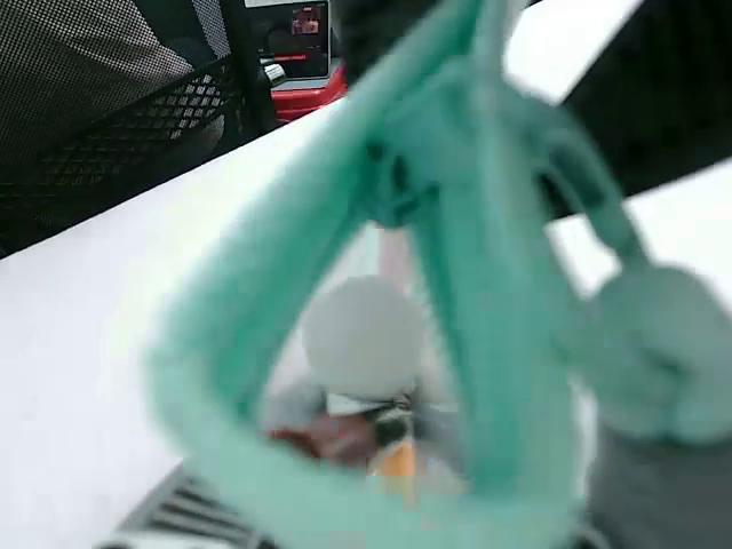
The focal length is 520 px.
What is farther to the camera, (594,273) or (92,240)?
(92,240)

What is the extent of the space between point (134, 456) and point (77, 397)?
0.069 meters

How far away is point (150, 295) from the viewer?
371 mm

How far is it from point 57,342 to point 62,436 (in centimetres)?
8.2

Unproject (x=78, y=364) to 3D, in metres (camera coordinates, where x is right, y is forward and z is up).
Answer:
(-0.187, 0.337, -0.057)

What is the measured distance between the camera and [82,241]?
0.434 metres

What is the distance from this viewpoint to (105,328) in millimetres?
356

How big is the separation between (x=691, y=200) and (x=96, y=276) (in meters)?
0.423

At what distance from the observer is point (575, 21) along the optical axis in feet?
1.783

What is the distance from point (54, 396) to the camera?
321mm

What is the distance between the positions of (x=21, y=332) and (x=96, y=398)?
0.106m

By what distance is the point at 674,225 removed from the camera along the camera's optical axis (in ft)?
1.047

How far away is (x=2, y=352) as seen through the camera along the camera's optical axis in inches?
14.15

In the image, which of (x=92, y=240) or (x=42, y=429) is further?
(x=92, y=240)

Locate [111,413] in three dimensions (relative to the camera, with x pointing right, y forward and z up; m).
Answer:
(-0.149, 0.303, -0.080)

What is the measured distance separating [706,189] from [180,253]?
1.219 ft

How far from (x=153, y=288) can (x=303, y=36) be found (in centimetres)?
133.6

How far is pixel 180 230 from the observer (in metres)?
0.418

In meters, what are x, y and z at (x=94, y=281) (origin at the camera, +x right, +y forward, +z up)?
(-0.207, 0.395, -0.004)

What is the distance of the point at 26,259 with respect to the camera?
43.2 centimetres
